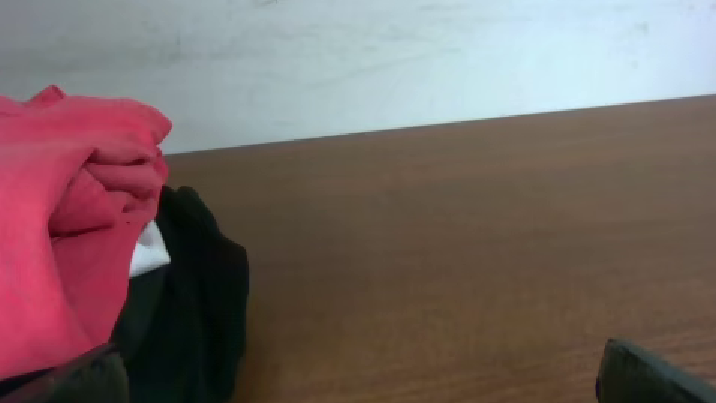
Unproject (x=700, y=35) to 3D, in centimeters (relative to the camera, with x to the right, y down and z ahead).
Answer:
(43.3, -21.1, 59.8)

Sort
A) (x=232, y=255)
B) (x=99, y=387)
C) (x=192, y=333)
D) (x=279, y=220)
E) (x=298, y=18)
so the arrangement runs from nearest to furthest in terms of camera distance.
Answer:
(x=99, y=387), (x=192, y=333), (x=232, y=255), (x=279, y=220), (x=298, y=18)

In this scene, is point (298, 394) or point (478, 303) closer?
point (298, 394)

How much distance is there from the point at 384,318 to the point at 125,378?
0.26 meters

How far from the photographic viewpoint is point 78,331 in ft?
0.59

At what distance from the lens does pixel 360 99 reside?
23.98 inches

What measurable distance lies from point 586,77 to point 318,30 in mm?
346

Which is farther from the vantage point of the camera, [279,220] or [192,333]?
[279,220]

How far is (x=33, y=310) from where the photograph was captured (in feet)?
0.56

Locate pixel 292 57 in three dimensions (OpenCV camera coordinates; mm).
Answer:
(-77, -171, 578)

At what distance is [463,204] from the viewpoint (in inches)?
18.17

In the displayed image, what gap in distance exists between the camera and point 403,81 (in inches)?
23.70

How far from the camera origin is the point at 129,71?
571 millimetres

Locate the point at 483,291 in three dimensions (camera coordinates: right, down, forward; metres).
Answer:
(0.092, 0.066, 0.358)

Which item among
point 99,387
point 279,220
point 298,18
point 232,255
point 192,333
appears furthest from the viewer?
point 298,18

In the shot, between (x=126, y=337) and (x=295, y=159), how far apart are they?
0.36m

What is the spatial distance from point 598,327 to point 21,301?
316mm

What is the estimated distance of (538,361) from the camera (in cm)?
29.9

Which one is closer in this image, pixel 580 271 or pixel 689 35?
pixel 580 271

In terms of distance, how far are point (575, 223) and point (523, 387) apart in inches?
7.31

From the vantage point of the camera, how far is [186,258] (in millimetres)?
343

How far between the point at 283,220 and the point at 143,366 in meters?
0.23

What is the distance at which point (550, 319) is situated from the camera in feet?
1.08
